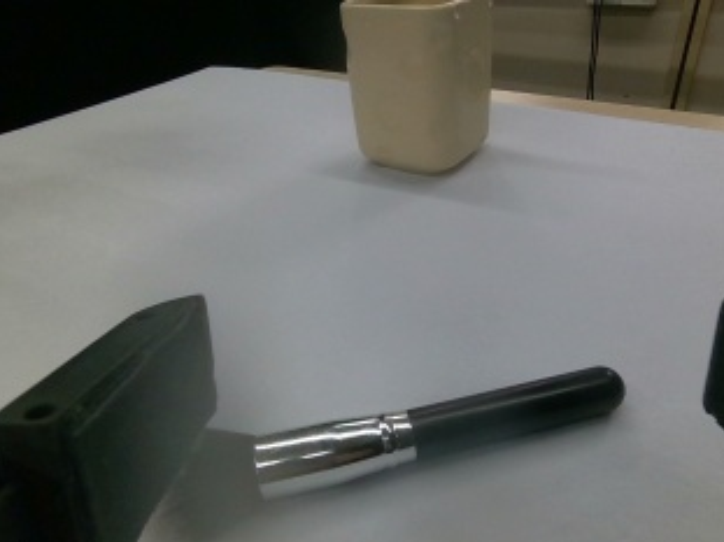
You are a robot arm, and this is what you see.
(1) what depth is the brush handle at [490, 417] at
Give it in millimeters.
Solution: 173 mm
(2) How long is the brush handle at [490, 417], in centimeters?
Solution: 7.6 cm
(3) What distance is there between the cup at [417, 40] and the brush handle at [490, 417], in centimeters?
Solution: 22.9 cm
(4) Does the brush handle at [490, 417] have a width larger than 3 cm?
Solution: no
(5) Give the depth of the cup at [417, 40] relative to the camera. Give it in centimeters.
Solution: 30.0 cm
